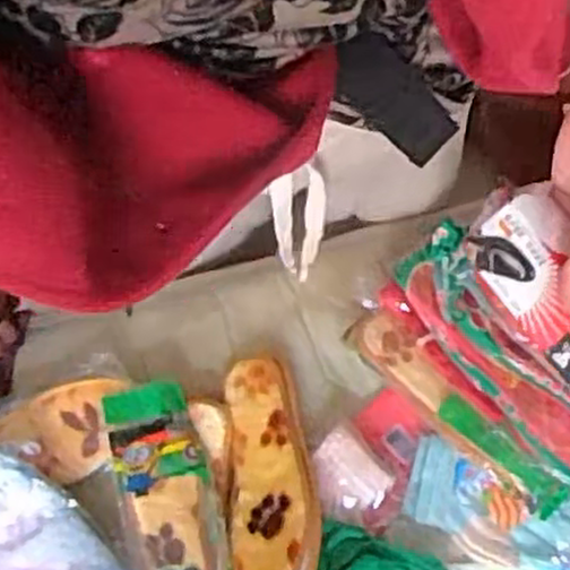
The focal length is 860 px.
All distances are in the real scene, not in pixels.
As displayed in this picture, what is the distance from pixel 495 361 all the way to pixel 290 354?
169 millimetres

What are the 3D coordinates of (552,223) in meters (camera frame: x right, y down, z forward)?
(0.141, -0.032, 0.448)

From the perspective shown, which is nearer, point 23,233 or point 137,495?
point 23,233

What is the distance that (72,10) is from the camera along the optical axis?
29.7 cm

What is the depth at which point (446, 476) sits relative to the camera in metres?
0.649

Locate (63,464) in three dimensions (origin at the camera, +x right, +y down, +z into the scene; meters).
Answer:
(-0.169, 0.138, 0.661)

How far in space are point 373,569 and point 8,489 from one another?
10.65 inches

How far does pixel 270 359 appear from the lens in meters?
0.683

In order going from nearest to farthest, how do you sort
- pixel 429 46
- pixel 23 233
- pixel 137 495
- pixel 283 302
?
pixel 23 233, pixel 429 46, pixel 137 495, pixel 283 302

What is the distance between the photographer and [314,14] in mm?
353

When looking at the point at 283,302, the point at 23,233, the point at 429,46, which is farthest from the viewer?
the point at 283,302

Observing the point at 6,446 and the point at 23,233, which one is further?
the point at 6,446

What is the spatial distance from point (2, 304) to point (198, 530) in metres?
0.243

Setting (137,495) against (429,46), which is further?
(137,495)

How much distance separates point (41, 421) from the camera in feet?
2.197

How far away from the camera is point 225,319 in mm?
722

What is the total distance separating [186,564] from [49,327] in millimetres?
237

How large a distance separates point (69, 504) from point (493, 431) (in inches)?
12.57

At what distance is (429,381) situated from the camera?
0.661 metres

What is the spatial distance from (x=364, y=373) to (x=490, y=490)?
0.136 metres

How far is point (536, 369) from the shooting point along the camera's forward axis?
2.071 feet

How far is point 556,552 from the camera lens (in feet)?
2.079

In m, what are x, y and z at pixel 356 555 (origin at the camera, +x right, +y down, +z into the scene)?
(0.053, 0.199, 0.619)
